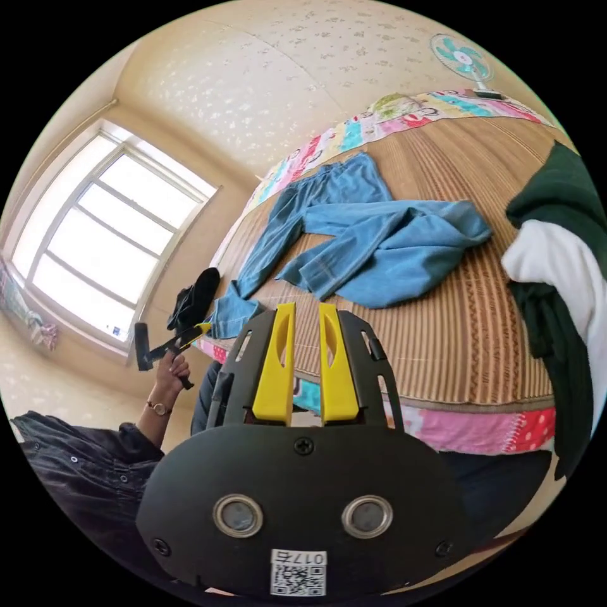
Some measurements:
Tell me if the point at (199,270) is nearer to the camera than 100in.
yes

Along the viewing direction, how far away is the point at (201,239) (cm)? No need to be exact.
Roughly 146cm from the viewpoint.

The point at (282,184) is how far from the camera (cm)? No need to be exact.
The camera is 88cm from the point at (282,184).

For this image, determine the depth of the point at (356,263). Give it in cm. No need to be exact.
Maybe 29cm.

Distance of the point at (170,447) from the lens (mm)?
The camera is 794mm from the point at (170,447).

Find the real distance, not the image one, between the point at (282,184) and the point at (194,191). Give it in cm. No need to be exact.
Close to 137cm.

